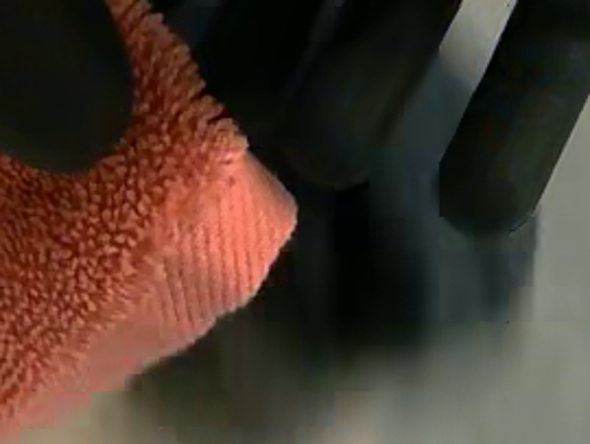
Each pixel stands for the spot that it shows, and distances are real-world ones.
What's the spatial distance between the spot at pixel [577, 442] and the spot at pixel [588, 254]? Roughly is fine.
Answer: 16 cm.
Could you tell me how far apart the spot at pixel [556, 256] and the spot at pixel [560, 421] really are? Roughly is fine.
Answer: 14 cm.
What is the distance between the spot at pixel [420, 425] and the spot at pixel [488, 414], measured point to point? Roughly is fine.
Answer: 6 cm.
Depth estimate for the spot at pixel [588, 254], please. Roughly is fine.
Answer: 66 cm.
